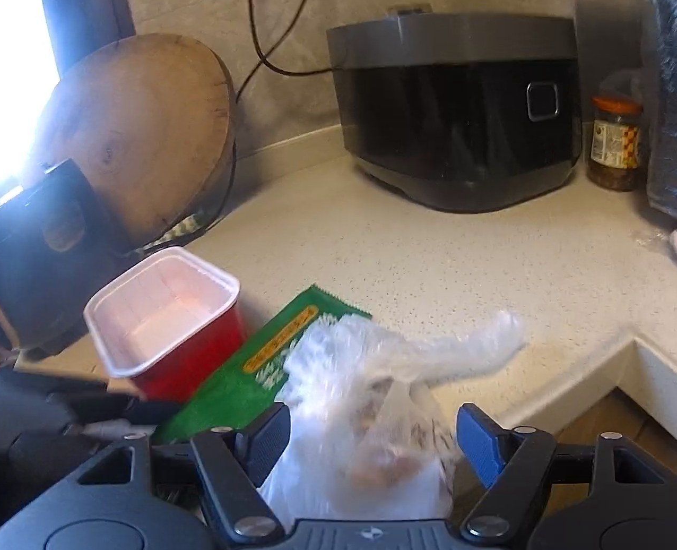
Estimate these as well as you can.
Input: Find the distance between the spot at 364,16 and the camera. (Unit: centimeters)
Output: 61.7cm
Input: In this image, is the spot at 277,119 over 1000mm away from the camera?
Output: No
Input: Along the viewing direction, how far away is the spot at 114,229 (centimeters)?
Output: 48.4cm
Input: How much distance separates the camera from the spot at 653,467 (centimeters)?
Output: 5.7cm
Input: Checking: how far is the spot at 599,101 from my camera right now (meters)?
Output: 0.381m
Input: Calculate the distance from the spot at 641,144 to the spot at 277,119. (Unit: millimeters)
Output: 567mm
